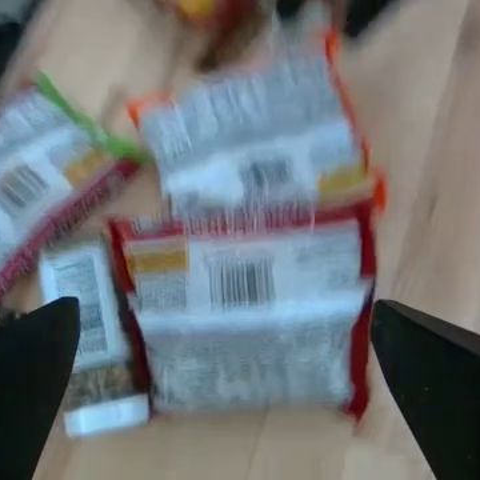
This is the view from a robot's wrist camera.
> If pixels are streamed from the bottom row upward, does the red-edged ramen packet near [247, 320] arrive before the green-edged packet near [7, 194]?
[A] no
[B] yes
B
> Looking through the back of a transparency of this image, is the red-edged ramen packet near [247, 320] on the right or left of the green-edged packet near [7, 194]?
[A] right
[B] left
B
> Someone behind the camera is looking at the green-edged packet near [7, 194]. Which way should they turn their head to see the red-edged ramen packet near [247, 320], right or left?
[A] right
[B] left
A
